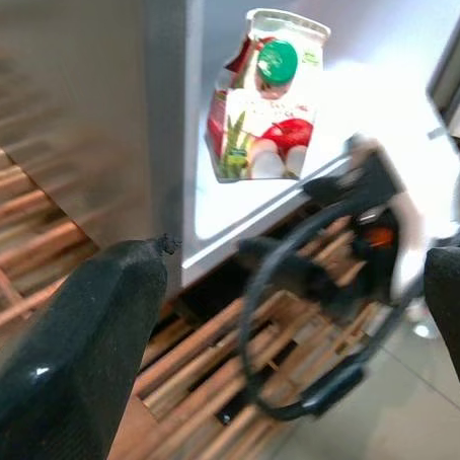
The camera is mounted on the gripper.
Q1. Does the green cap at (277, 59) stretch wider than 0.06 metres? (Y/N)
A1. N.

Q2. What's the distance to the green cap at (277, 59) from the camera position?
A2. It's roughly 27.5 centimetres from the lens.

